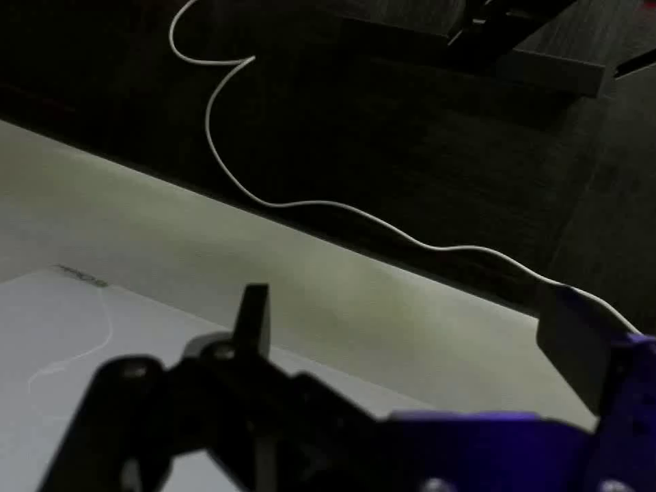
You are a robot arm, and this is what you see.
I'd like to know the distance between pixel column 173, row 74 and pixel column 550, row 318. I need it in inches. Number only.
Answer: 51.7
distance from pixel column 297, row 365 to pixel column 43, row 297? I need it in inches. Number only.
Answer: 8.5
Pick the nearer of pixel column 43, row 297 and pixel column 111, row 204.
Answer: pixel column 43, row 297
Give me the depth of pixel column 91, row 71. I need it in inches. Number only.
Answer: 51.4
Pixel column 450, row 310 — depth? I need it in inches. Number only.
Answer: 38.9
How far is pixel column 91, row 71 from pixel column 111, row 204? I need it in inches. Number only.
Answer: 28.2
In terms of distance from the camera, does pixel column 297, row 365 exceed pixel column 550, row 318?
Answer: Yes.
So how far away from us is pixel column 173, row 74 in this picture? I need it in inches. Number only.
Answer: 50.8
